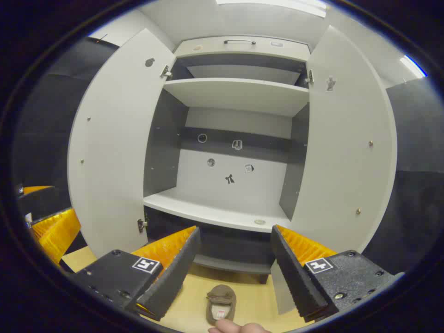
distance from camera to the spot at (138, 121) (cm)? 36.3cm
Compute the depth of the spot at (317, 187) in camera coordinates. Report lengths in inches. 10.4in
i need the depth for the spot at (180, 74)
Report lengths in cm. 49.2cm
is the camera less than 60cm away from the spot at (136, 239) yes
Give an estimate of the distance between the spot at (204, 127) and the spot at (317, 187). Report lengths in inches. 22.8in
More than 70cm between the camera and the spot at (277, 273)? no
